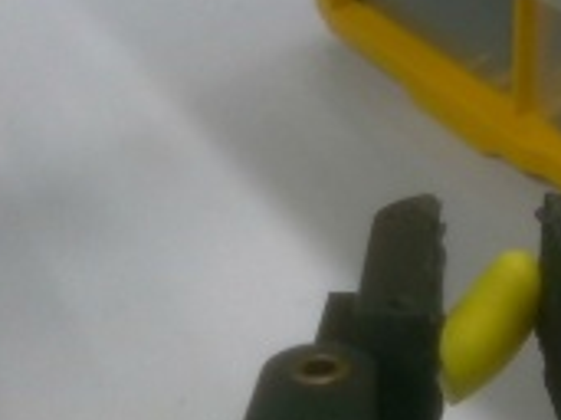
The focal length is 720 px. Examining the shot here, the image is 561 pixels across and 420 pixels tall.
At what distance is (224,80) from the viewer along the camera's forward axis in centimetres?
37.5

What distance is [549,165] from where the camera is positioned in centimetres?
26.8

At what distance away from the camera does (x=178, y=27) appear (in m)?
0.414

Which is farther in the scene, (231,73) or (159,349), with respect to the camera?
(231,73)

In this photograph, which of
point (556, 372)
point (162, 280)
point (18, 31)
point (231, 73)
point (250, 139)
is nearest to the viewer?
point (556, 372)

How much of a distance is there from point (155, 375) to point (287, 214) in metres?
0.082

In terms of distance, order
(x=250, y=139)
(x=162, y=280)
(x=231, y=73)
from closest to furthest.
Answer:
(x=162, y=280)
(x=250, y=139)
(x=231, y=73)

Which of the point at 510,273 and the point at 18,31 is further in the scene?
the point at 18,31

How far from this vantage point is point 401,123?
0.326 m

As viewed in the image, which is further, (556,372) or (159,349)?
(159,349)

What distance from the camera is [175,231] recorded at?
313 mm

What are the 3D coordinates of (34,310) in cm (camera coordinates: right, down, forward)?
(-9.3, 3.9, 30.2)

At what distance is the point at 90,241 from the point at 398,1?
172 millimetres

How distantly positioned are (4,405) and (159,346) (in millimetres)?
55

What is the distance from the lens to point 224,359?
0.874 ft

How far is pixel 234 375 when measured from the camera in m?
0.261

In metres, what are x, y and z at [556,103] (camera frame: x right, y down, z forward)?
(0.107, -0.042, 0.263)

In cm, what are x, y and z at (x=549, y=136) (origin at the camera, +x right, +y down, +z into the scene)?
(10.6, -2.9, 27.0)

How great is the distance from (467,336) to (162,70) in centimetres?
33.0

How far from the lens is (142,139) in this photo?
357mm

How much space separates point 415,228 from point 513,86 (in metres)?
0.201

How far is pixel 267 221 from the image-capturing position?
1.002 feet

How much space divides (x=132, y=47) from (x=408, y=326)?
362 mm
